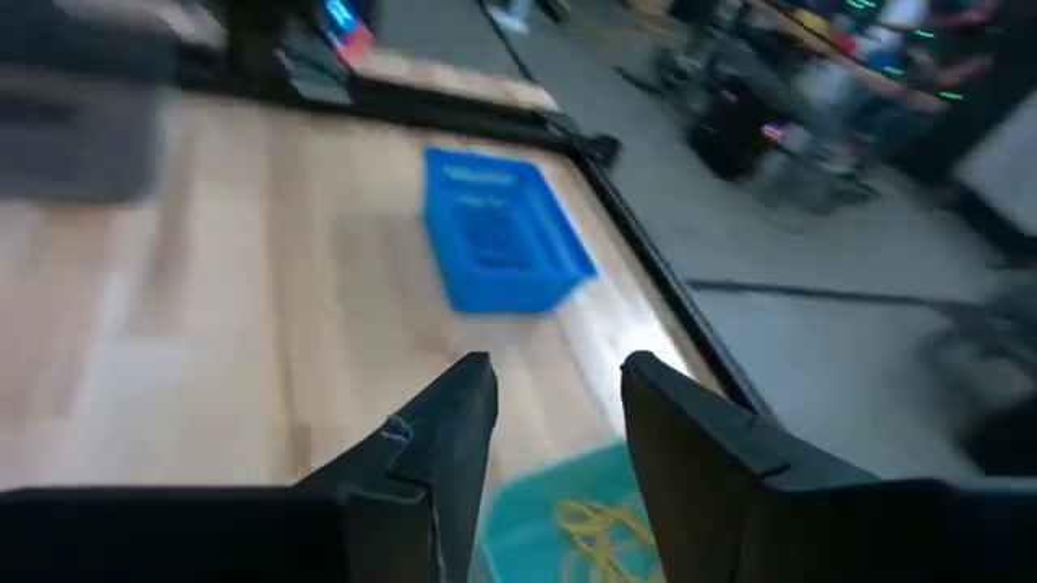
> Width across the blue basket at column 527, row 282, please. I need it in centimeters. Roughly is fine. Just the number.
12
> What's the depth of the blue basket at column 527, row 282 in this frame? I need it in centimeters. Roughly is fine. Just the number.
39
